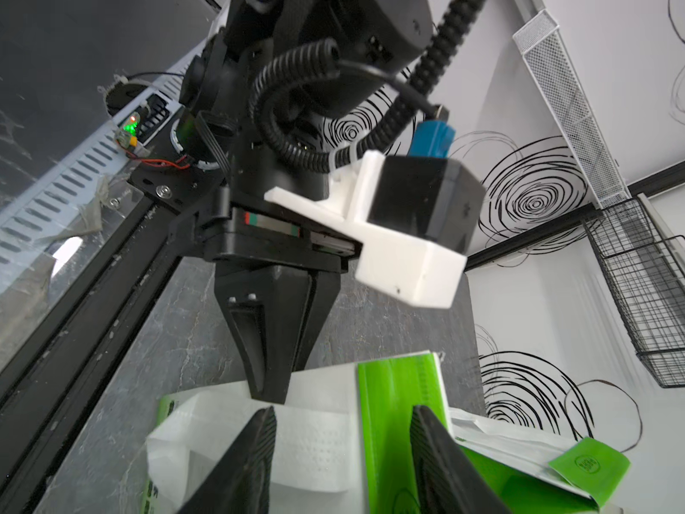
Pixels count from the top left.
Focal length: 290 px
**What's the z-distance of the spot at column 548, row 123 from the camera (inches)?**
~23.7 inches

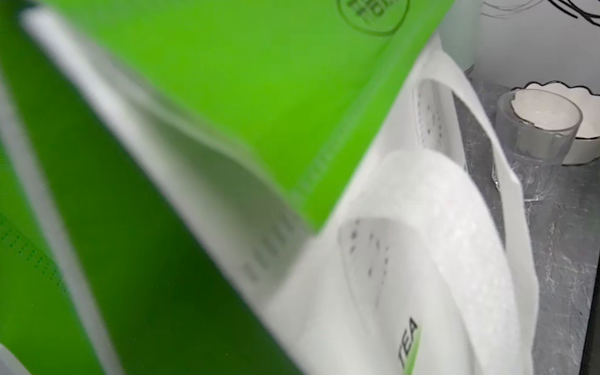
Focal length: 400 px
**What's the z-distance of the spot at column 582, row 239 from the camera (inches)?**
~13.4 inches

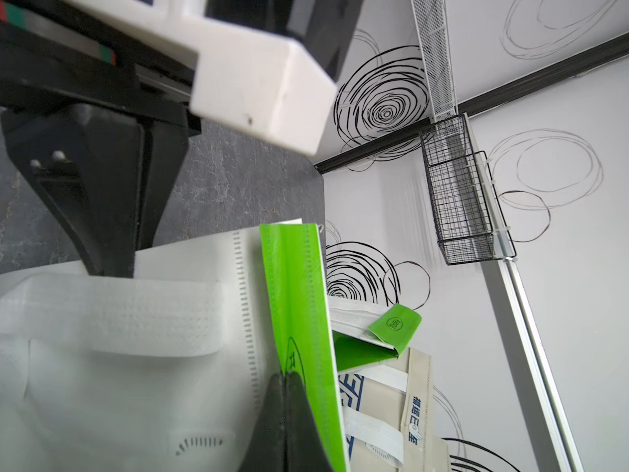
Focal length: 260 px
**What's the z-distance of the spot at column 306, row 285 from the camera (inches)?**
~4.0 inches

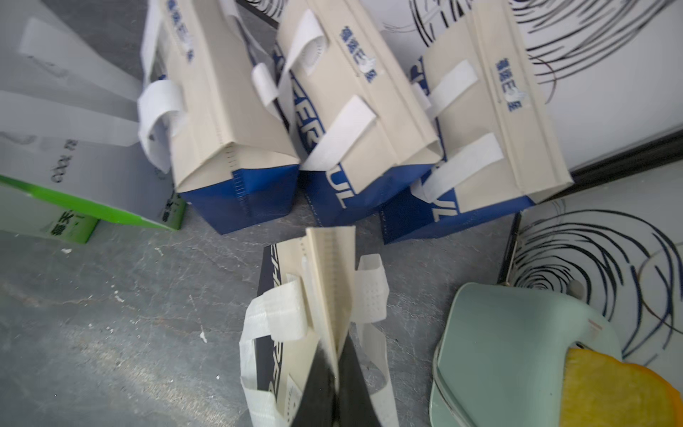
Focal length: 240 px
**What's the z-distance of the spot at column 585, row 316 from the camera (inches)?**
~11.3 inches

